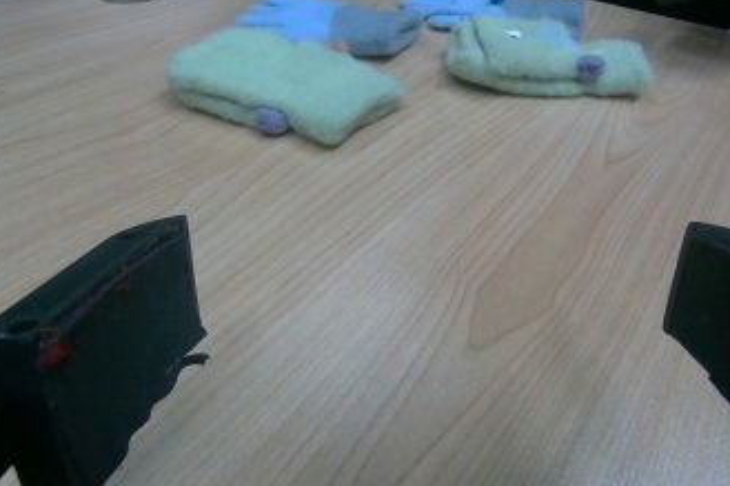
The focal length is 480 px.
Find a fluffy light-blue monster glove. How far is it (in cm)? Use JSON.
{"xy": [318, 18], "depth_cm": 32.9}
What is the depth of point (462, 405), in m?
0.133
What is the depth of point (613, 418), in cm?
13.1
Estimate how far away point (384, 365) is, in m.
0.142
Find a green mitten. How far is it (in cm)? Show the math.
Location: (518, 56)
Edges: (449, 50), (648, 66)
Apparent span = √((648 - 449)² + (66 - 50)²) = 200 px
Physical span ≈ 11.4 cm
Distance from the camera = focal length · physical span / apparent span = 480 · 11.4 / 200 = 27.4 cm
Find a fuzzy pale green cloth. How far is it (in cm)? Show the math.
Location: (242, 74)
Edges: (172, 59), (393, 110)
Apparent span = √((393 - 172)² + (110 - 59)²) = 227 px
Physical span ≈ 11.5 cm
Distance from the camera = focal length · physical span / apparent span = 480 · 11.5 / 227 = 24.3 cm
